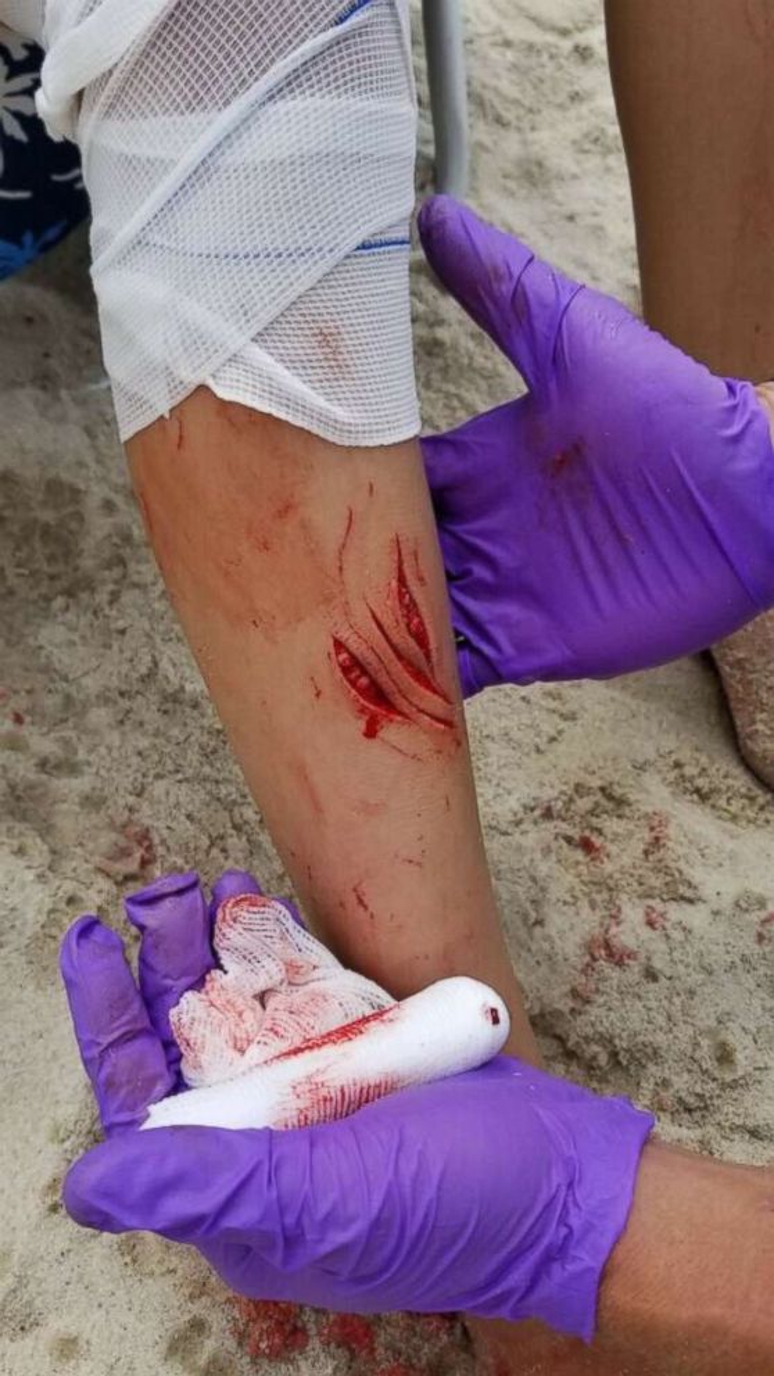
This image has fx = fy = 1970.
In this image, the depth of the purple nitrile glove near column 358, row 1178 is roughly 57.6 cm.
